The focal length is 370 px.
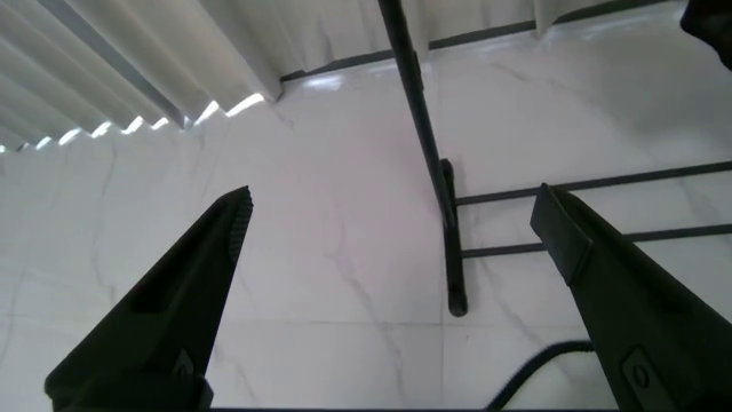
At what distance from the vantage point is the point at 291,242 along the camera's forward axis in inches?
41.06

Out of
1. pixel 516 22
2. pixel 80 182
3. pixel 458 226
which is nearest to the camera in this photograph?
pixel 458 226

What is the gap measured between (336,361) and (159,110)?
1156mm

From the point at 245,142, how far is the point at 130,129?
2.030ft

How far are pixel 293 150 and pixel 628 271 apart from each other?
3.756 ft

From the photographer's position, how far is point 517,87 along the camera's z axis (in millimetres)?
1066

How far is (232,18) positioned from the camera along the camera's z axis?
3.818ft

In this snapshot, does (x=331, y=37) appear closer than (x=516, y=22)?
No

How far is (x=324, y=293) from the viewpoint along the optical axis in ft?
3.052

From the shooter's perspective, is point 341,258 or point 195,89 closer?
point 341,258

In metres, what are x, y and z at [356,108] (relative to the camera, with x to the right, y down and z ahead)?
(-0.025, -0.330, 1.236)

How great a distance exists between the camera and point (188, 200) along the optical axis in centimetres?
125.4

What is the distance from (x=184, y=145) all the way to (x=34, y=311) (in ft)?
2.392

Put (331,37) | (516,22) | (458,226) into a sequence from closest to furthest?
(458,226)
(516,22)
(331,37)

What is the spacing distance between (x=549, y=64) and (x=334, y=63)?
0.700 m

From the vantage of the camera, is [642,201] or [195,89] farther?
[195,89]

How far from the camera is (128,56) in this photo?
1219 millimetres

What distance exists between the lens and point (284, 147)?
4.079ft

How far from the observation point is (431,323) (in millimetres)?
812

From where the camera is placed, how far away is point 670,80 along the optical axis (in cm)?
92.2

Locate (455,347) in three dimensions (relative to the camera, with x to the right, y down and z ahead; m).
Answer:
(0.191, 0.290, 0.773)

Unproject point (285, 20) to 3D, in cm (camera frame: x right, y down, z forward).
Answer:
(-25.8, -61.9, 122.2)

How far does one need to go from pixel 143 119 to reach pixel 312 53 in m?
0.742
